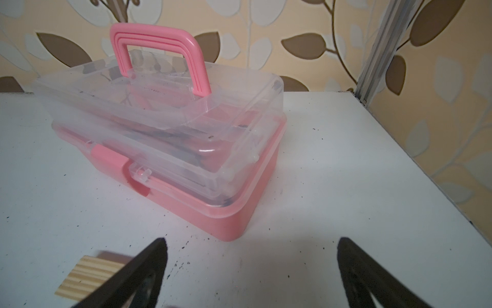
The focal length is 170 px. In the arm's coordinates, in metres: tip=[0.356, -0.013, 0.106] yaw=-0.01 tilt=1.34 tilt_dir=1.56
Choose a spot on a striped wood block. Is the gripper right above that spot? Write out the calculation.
Striped wood block: pixel (85, 277)
Spot straight below the gripper: (250, 299)
Offset right in the image ≈ -0.152 m
Offset up in the image ≈ 0.011 m
Image right, in the arm's axes = (cos(yaw), sin(yaw)) = (cos(-0.01), sin(-0.01)) = (1.000, -0.010)
Image up, in the arm's axes = (-sin(yaw), cos(yaw)) = (0.010, 1.000)
Move = offset right × image right + offset up × image up = -0.152 × (1.000, -0.010) + 0.011 × (0.010, 1.000) = (-0.152, 0.013) m
New position = tip + move = (0.356, -0.013) + (-0.152, 0.013) = (0.204, 0.000) m
Distance to move = √((-0.152)² + 0.013²) = 0.153 m
Lined up (within 0.02 m)? 0.153 ≥ 0.02, so no
